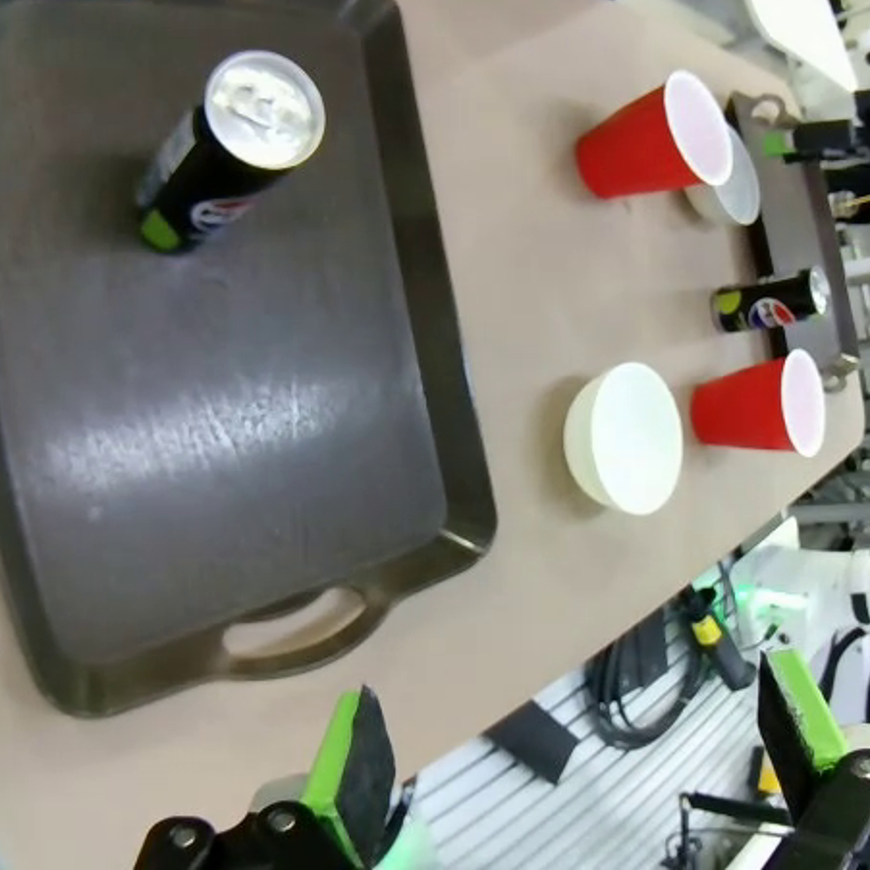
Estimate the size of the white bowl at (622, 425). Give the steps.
Actual size ≈ 11.4 cm
Edges: (623, 363), (623, 512)
Size in pixels = 512 - 363 = 149 px
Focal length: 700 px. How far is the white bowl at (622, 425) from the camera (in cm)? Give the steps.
Depth = focal length * actual size / size in pixels = 700 * 11.4 / 149 = 53.6 cm
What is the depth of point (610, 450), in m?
0.529
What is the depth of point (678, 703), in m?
0.915
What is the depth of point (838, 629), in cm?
105.1
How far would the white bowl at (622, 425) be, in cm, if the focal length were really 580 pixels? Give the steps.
Depth = focal length * actual size / size in pixels = 580 * 11.4 / 149 = 44.4 cm
